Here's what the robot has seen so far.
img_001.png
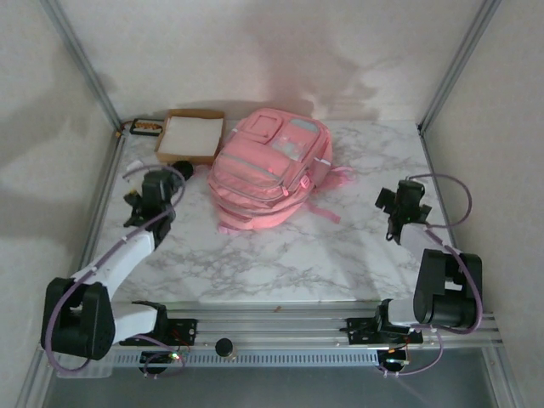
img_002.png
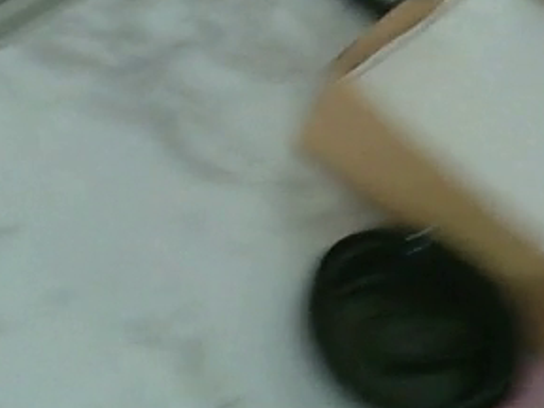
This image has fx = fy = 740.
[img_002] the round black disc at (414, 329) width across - 0.091 meters
